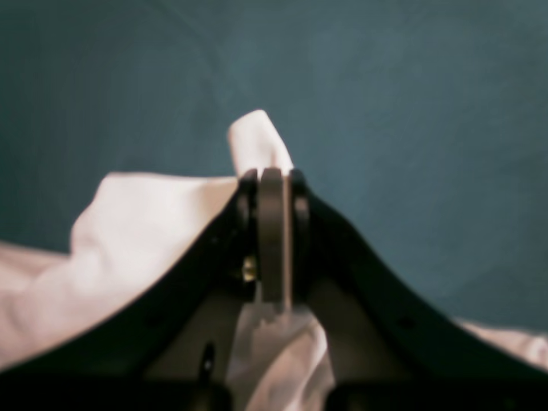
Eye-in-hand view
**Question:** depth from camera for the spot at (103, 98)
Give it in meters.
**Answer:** 0.212

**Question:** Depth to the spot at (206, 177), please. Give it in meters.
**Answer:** 0.183

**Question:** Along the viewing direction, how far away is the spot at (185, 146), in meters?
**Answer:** 0.189

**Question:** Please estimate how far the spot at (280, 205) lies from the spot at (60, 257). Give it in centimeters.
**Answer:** 18.6

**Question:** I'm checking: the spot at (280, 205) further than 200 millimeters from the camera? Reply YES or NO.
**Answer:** NO.

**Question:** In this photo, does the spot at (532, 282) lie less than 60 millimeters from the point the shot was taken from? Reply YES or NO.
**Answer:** NO.

